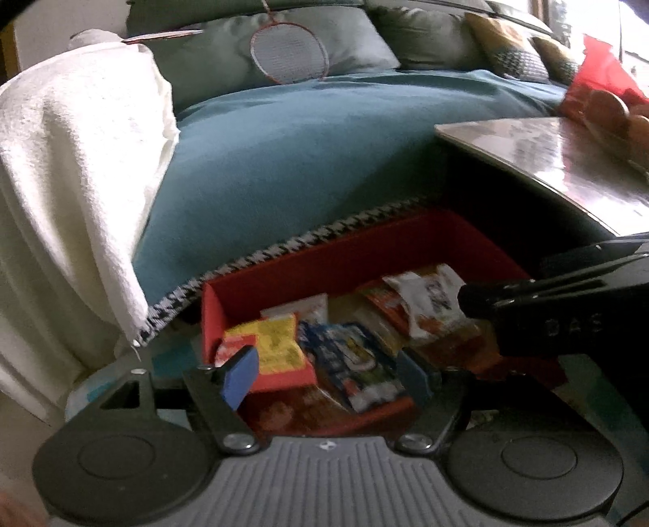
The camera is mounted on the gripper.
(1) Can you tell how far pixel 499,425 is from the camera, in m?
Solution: 0.060
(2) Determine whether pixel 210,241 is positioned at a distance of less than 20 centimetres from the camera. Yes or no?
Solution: No.
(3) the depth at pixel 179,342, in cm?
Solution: 31.6
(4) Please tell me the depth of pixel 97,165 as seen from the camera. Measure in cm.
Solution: 18.1
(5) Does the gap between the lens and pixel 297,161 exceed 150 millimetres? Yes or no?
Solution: Yes.
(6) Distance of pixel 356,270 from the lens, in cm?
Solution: 32.8
